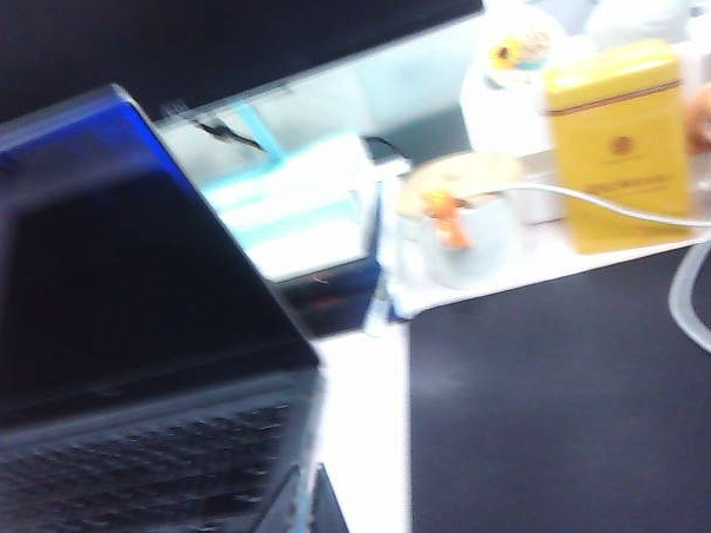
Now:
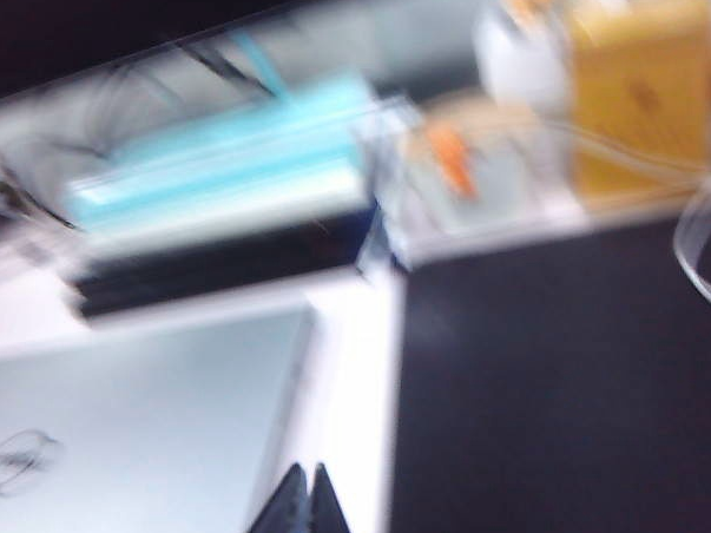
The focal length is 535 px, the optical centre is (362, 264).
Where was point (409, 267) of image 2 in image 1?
[407, 314]
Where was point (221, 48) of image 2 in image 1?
[219, 115]
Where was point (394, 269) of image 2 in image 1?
[392, 319]
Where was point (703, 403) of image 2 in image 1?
[703, 446]
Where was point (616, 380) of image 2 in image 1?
[617, 426]
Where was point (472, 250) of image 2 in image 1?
[468, 299]
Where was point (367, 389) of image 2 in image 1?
[371, 444]
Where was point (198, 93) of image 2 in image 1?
[196, 155]
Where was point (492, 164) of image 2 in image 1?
[483, 216]
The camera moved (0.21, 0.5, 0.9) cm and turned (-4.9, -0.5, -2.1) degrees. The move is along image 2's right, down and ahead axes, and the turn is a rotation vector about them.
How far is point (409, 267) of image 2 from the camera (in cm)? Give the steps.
Same point in image 1: (407, 314)
Lens distortion: small
With the camera's turn undone = (407, 314) rotated by (4.9, 0.5, 2.1) degrees = (410, 270)
Parallax in y = 270 − 267 = 3 px, too small to triangulate
Estimated depth ≈ 40.9 cm
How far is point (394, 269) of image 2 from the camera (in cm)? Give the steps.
Same point in image 1: (392, 319)
Lens distortion: small
With the camera's turn undone = (392, 319) rotated by (4.9, 0.5, 2.1) degrees = (395, 274)
Parallax in y = 274 − 269 = 5 px, too small to triangulate
Estimated depth ≈ 41.3 cm
